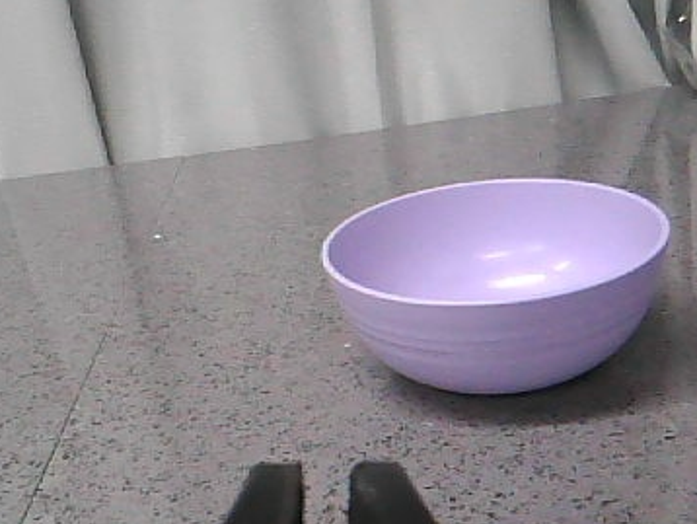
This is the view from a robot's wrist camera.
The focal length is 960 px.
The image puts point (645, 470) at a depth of 0.321 m.
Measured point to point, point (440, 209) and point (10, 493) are 0.215 m apart.
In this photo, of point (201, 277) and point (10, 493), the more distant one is point (201, 277).
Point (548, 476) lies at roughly 0.326 m from the camera.
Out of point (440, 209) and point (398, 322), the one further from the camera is point (440, 209).
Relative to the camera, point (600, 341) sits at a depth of 0.343 m.
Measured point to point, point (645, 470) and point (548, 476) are 0.031 m apart.
